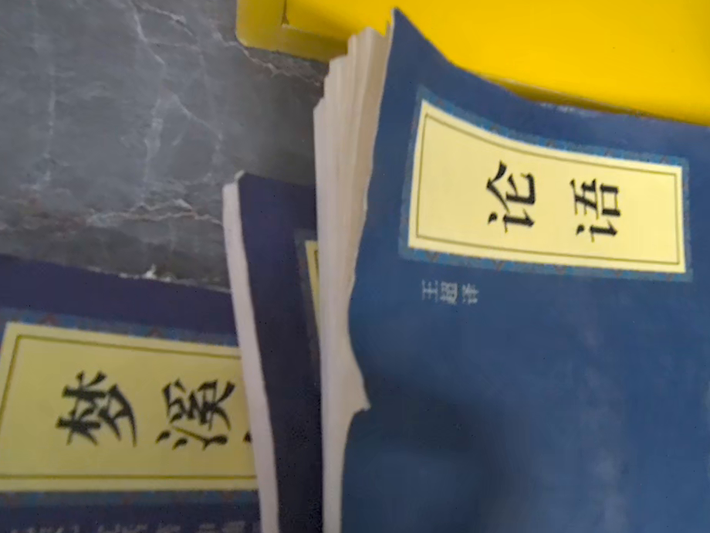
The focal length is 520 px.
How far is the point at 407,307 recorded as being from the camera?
11.0cm

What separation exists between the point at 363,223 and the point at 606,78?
13.6cm

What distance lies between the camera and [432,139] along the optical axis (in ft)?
0.389

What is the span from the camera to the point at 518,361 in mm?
117

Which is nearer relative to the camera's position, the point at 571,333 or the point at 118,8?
the point at 571,333

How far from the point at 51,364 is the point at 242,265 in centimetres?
4.2

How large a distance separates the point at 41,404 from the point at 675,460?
15.0cm

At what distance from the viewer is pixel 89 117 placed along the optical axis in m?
0.155

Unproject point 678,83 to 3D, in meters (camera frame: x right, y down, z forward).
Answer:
(0.133, -0.070, 0.198)

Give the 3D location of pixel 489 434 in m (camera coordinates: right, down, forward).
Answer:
(0.030, 0.035, 0.110)

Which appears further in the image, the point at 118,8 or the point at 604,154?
the point at 118,8

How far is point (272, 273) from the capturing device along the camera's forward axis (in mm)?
119

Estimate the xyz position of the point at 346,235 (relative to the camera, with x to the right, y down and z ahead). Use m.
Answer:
(-0.001, -0.006, 0.108)

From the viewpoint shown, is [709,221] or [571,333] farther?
[709,221]

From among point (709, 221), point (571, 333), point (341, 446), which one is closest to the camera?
point (341, 446)

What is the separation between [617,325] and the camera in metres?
0.130

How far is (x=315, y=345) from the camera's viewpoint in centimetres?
11.4

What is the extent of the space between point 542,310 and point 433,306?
0.102 ft

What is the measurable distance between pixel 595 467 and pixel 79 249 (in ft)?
0.456

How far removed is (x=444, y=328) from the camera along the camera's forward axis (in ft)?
0.368

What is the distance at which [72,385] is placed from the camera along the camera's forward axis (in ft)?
0.385

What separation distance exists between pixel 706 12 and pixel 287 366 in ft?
0.761

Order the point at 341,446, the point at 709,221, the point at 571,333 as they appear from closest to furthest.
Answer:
the point at 341,446 < the point at 571,333 < the point at 709,221
